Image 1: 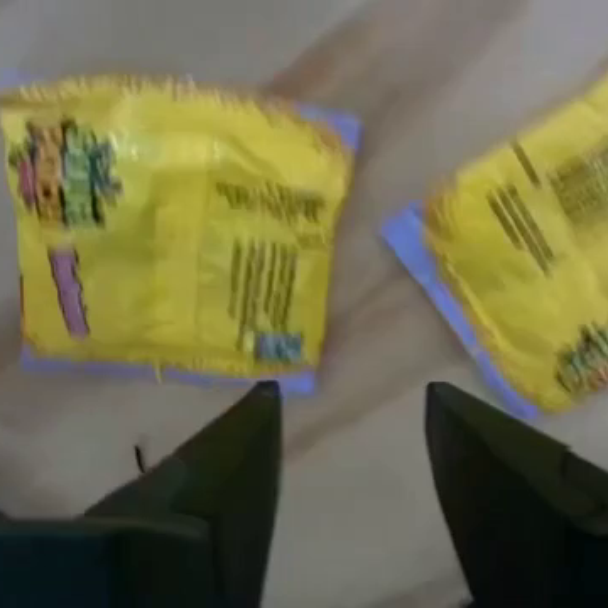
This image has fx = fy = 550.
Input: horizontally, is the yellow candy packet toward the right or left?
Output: left
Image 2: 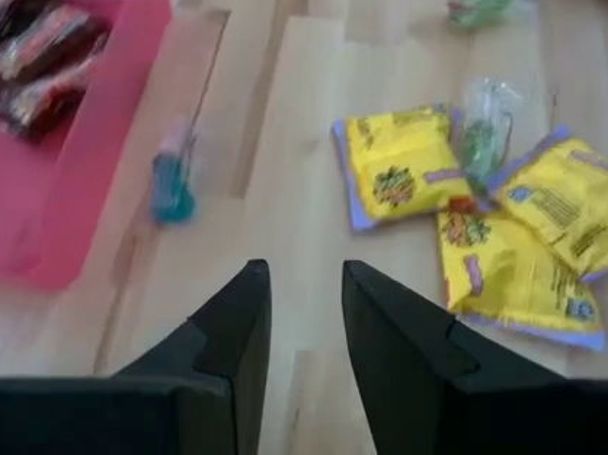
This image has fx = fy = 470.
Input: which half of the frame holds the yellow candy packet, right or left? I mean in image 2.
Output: right
